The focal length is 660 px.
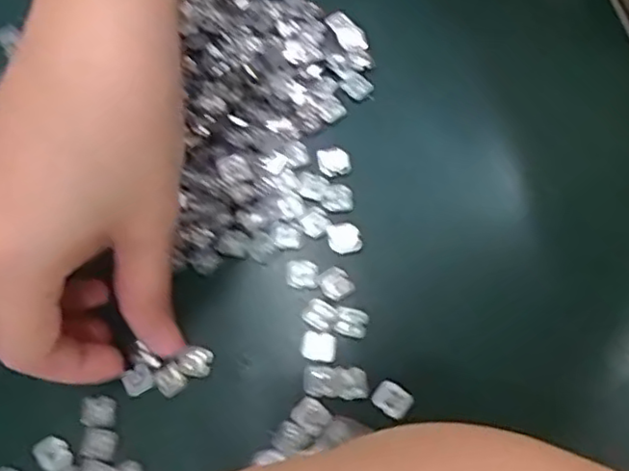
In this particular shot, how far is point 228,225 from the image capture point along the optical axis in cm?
26.6

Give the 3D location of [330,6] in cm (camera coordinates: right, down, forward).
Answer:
(0.8, -11.8, 33.7)

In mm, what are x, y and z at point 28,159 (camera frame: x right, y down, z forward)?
(-80, -21, 188)

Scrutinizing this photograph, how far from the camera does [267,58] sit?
28.3 cm

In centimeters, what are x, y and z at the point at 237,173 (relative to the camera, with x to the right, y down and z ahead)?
(-3.1, -2.5, 27.1)

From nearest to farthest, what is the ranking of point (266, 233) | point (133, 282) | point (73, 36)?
point (73, 36), point (133, 282), point (266, 233)

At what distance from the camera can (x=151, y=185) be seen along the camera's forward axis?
202 millimetres

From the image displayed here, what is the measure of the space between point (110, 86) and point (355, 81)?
121 mm

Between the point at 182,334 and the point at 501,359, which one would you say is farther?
the point at 501,359

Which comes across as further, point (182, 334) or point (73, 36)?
point (182, 334)

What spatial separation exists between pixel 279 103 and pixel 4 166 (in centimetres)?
12.0

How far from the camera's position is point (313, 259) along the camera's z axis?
0.851 feet

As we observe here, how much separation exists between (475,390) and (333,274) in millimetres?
142

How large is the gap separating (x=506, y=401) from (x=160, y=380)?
190 millimetres

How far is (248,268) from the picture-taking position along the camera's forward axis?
0.261 meters

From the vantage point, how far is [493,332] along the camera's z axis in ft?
1.167

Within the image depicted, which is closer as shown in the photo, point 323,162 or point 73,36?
point 73,36

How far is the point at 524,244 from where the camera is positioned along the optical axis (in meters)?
0.352

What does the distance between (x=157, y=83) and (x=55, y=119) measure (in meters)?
0.030

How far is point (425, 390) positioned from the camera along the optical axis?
0.354 m

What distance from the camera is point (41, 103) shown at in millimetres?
187

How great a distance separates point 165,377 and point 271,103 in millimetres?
117

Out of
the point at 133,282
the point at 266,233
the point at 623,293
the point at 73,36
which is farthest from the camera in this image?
the point at 623,293
